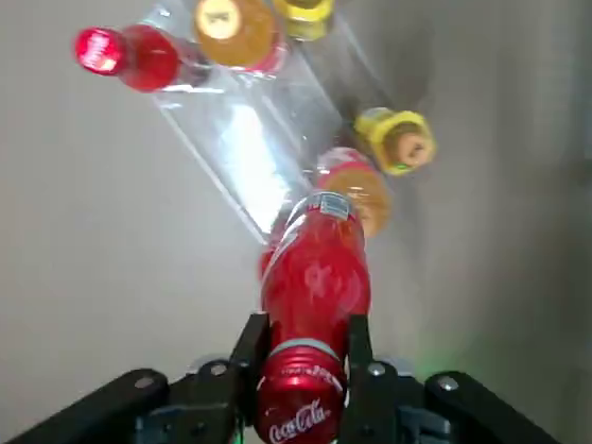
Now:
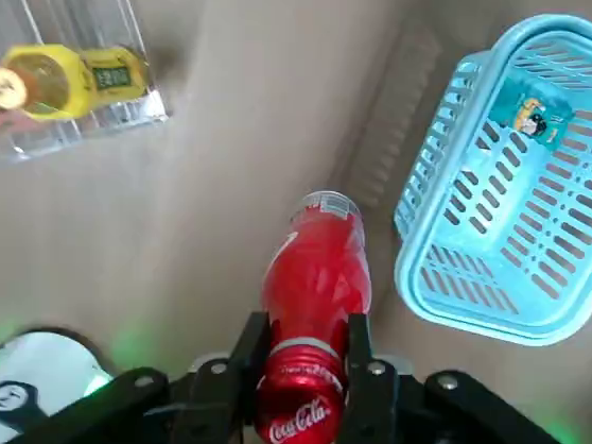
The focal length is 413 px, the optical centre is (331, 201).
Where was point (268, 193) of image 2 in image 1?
[518, 181]
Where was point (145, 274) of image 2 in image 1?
[432, 289]
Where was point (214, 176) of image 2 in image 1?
[470, 184]
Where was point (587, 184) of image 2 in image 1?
out of view
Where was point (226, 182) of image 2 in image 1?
[481, 184]
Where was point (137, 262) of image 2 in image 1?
[423, 281]
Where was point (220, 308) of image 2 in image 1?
[500, 298]
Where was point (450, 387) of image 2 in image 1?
on the gripper
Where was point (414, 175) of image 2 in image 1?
out of view
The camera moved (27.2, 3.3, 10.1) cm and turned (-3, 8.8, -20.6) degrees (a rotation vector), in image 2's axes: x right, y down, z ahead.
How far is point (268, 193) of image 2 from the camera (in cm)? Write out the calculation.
Match in image 1: (518, 181)
Lens distortion: small
Corrected for the turn = (518, 181) rotated by (3, -8.8, 20.6) degrees = (446, 214)
Parallax in x = 446 − 268 = 178 px
Pixels from centre = 446 − 331 = 115 px
Depth = (focal length × move right − pixels from centre × move ahead) / parallax = (413 × 27.2 − 115 × 10.1) / 178 = (11233.6 − 1161.5) / 178 = 10072.1 / 178 = 56.6 cm
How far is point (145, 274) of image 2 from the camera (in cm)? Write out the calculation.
Match in image 1: (432, 289)
Lens distortion: small
Corrected for the turn = (432, 289) rotated by (3, -8.8, 20.6) degrees = (335, 283)
Parallax in x = 335 − 145 = 190 px
Pixels from centre = 335 − 331 = 4 px
Depth = (focal length × move right − pixels from centre × move ahead) / parallax = (413 × 27.2 − 4 × 10.1) / 190 = (11233.6 − 40.4) / 190 = 11193.2 / 190 = 58.9 cm
